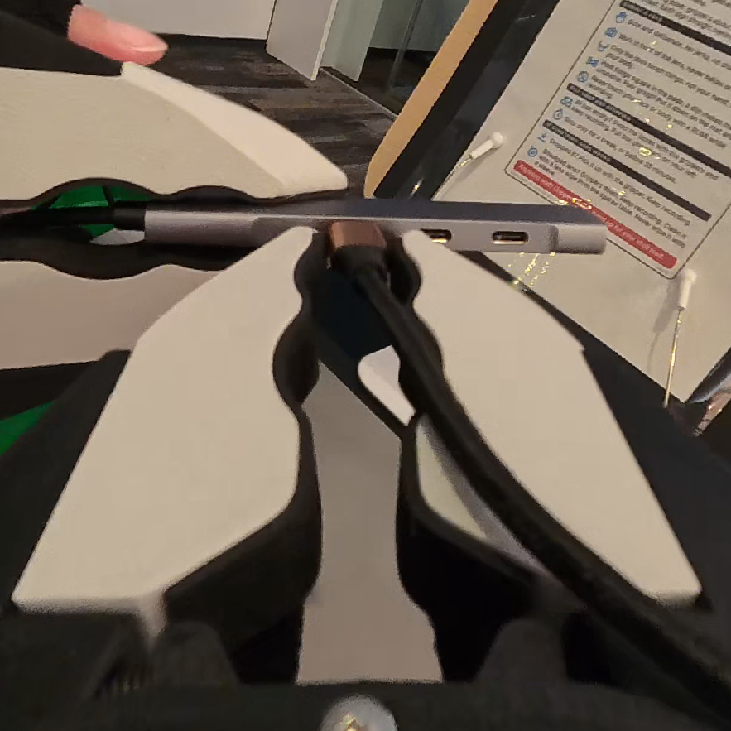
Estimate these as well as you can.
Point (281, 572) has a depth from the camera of 3.0 inches.
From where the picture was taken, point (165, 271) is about 5.7 inches away.
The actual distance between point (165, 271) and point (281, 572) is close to 3.5 inches.
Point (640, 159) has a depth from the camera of 15.1 inches.
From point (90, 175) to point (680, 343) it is 13.3 inches.
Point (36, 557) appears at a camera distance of 2.8 inches.
